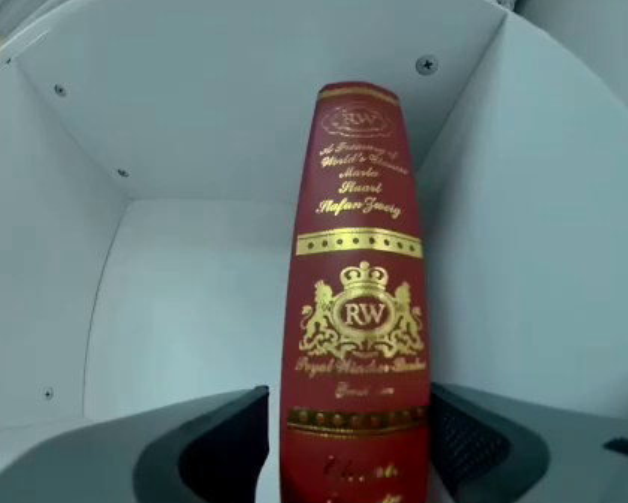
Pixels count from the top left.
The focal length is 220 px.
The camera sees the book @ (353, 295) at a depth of 7.2 centimetres.
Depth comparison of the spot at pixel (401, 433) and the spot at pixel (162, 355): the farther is the spot at pixel (162, 355).
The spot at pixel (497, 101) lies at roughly 10.0 centimetres from the camera.
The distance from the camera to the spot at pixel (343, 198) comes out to 8.4 centimetres.
